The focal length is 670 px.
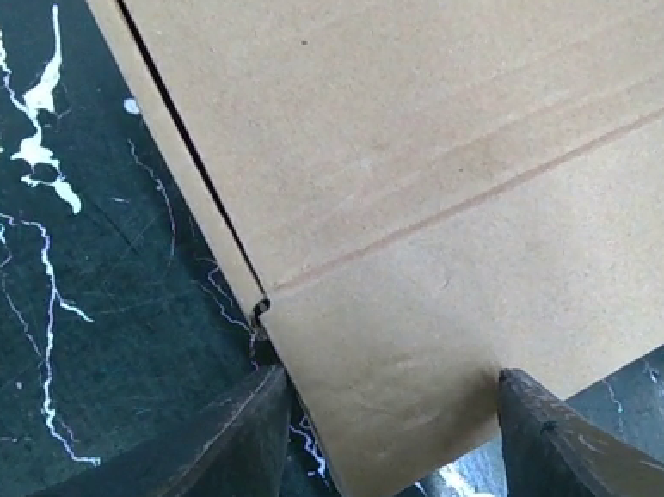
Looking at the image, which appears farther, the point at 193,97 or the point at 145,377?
the point at 145,377

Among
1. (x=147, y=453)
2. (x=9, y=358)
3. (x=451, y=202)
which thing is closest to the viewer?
(x=147, y=453)

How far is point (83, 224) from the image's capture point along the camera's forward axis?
0.20 m

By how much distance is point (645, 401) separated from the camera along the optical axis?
0.19 meters

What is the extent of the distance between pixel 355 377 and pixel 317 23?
3.20 inches

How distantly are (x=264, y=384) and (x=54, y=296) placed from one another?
88 mm

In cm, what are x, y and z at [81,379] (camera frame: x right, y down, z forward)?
(-6.8, 3.6, 18.7)

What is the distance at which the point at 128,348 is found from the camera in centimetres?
19.0

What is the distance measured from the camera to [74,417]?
0.18 meters

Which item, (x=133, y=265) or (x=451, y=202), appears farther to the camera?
(x=133, y=265)

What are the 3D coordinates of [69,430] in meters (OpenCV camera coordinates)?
(-0.070, 0.049, 0.183)

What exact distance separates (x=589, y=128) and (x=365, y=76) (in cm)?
5.4

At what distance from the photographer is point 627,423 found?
0.19m

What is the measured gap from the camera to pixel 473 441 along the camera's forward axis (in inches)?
5.82

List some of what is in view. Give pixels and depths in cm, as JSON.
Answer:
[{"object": "box", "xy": [484, 138], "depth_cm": 15.4}]

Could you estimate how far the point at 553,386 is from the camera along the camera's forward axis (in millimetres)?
150

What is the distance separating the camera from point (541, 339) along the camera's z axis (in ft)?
0.49

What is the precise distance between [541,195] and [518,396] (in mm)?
51
